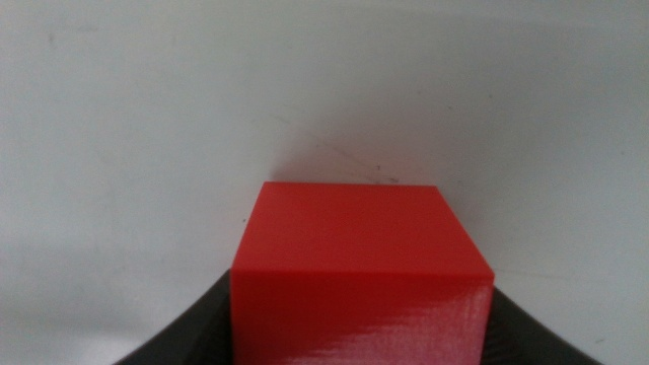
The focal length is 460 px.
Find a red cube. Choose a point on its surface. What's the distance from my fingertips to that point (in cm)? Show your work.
Where the fingertips would meet: at (349, 304), depth ≈ 11.9 cm
Red cube: at (361, 274), depth ≈ 9.0 cm
Forward = object depth - fingertip depth = 9.0 - 11.9 = -2.9 cm
Right of the fingertips ≈ 0.1 cm
Down from the fingertips ≈ -1.4 cm
Total distance = √(forward² + right² + down²) = √((-2.9)² + 0.1² + (-1.4)²) = 3.2 cm
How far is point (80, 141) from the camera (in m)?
0.140
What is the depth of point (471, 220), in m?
0.142
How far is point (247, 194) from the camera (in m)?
0.142
